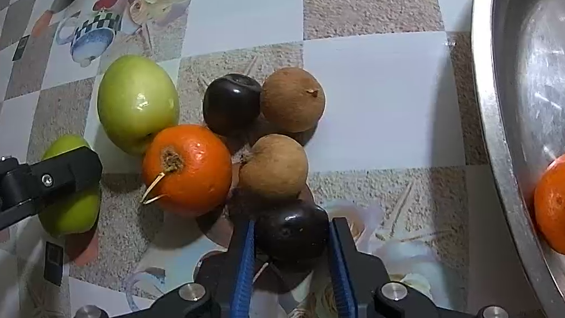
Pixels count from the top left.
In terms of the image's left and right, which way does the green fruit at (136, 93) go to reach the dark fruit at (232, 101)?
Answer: Right.
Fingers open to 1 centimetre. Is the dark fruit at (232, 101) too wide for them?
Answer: Yep.
